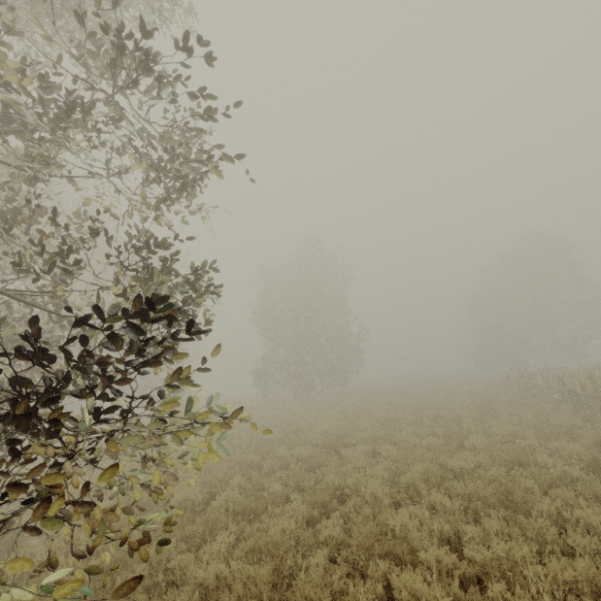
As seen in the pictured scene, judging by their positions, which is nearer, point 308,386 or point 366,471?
point 366,471

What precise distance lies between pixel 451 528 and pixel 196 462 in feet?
15.3

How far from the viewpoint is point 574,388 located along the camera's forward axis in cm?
1610

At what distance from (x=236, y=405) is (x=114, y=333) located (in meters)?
28.0

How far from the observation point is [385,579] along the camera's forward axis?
4391 millimetres

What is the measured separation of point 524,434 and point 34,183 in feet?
46.3

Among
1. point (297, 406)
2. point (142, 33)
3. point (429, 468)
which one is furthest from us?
point (297, 406)

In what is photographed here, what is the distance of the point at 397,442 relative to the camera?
35.8 ft

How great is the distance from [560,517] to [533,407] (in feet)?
39.8

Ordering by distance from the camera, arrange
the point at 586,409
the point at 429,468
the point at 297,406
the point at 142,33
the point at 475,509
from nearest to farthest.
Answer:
the point at 142,33
the point at 475,509
the point at 429,468
the point at 586,409
the point at 297,406

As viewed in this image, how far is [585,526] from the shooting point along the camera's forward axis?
16.3 feet

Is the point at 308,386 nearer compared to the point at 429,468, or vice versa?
the point at 429,468

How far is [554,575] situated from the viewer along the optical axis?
12.4ft

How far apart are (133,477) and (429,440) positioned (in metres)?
10.1

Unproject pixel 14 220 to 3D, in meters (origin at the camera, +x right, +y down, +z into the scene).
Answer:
(-4.94, -1.37, 5.41)

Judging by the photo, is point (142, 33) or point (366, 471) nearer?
point (142, 33)

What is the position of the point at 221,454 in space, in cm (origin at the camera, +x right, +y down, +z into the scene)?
(-274, 540, 1088)

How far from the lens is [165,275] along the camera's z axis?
4814 millimetres

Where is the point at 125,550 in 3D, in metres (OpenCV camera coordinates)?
(-3.03, 4.33, 5.42)

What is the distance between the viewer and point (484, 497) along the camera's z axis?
593 centimetres
